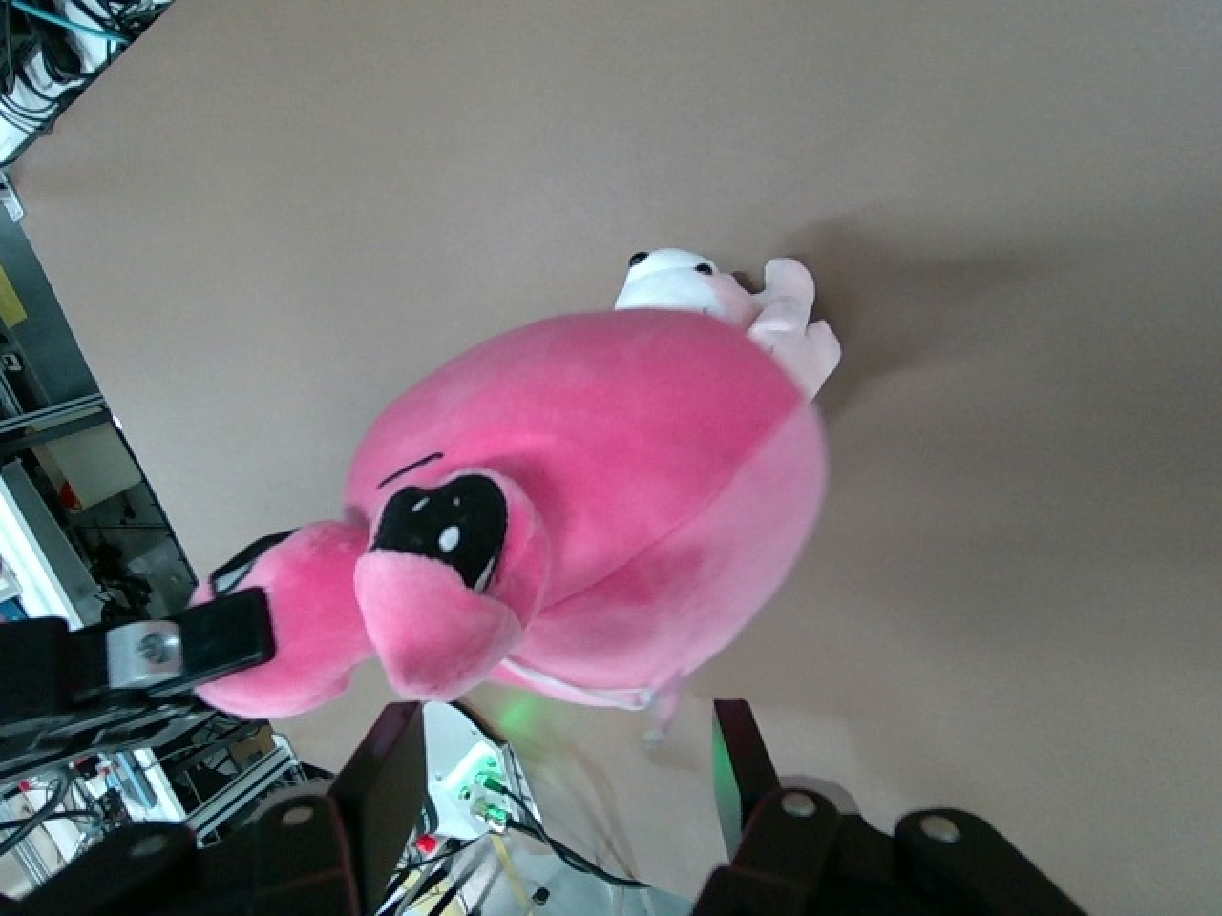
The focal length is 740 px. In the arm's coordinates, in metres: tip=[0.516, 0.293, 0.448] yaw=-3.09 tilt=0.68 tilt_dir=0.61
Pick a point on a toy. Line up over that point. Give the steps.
Toy: at (583, 504)
Going straight down, the gripper lands at: (767, 518)
Offset right in the image: about -0.038 m
Offset up in the image: about 0.017 m
Image right, in the arm's axes = (cos(yaw), sin(yaw)) = (cos(-3.09), sin(-3.09)) = (-0.999, -0.052)
Image up, in the arm's axes = (-sin(yaw), cos(yaw)) = (0.052, -0.999)
Move = offset right * image right + offset up * image up = -0.038 * (-0.999, -0.052) + 0.017 * (0.052, -0.999) = (0.039, -0.015) m
Goal = tip + move = (0.516, 0.293) + (0.039, -0.015) = (0.555, 0.278) m
Length of the move = sqrt(0.039^2 + (-0.015)^2) = 0.042 m
Lined up to begin with (within 0.02 m)? 0.042 >= 0.02, so no
